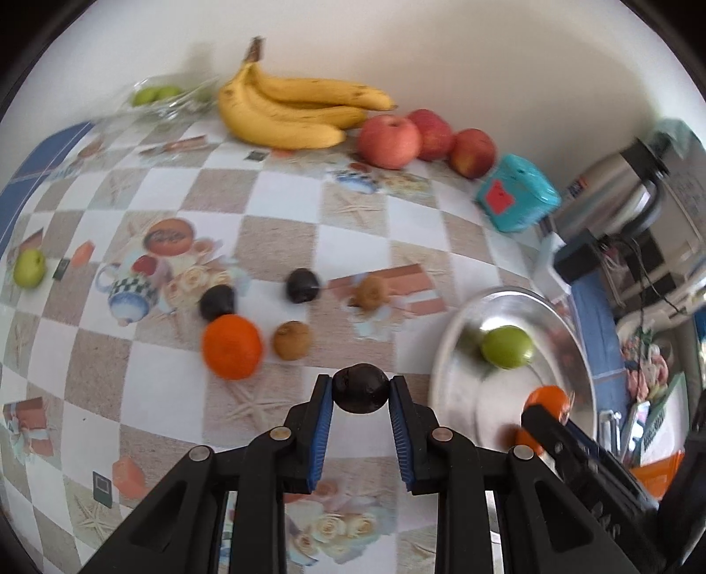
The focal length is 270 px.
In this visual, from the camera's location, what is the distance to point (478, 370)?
21.6cm

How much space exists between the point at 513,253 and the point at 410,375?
22.9 cm

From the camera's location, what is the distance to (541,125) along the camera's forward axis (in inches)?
12.45

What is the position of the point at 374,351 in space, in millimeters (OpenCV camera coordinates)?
(13, 30, 198)

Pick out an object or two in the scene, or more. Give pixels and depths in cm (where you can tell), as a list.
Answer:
- small green fruit [29, 267]
- teal box [516, 194]: 26.5 cm
- brown kiwi [291, 338]: 16.3 cm
- dark plum [361, 389]: 11.1 cm

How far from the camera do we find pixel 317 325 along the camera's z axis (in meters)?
0.194

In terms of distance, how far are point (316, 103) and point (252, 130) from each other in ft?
0.314

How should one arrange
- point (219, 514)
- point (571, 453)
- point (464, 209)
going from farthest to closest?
point (464, 209), point (571, 453), point (219, 514)

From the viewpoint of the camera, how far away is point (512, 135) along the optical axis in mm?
351

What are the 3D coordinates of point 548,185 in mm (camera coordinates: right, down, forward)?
(244, -161, 256)

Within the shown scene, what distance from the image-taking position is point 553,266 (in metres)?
0.276

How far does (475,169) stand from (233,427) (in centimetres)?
41.3

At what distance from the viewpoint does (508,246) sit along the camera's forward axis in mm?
307

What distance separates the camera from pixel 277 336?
0.536ft

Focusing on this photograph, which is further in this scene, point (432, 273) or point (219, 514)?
point (432, 273)

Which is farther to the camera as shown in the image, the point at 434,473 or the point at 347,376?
the point at 347,376

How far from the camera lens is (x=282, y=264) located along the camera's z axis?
0.672ft

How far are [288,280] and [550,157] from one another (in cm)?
54.9
